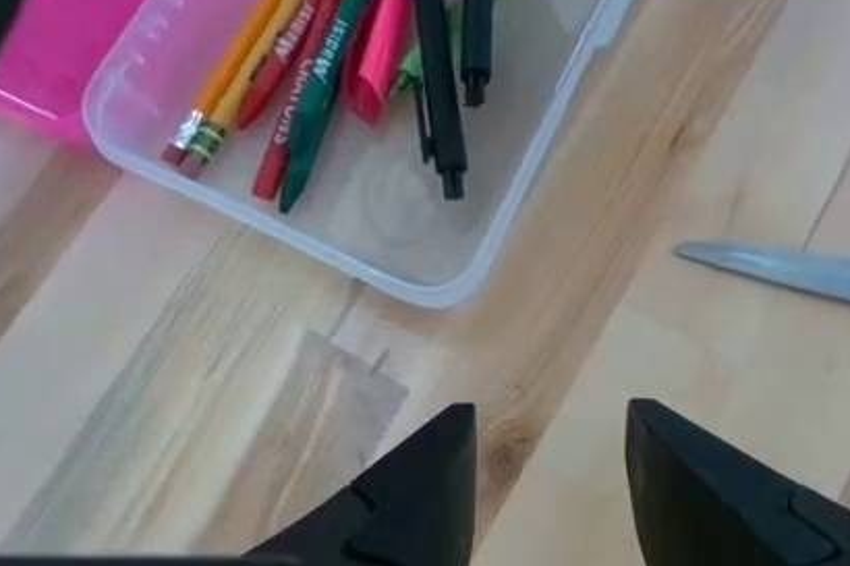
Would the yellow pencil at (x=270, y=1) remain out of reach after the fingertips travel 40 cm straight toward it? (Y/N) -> N
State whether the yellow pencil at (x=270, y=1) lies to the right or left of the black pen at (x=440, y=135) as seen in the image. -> left
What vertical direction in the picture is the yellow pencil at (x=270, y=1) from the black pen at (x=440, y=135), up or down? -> up
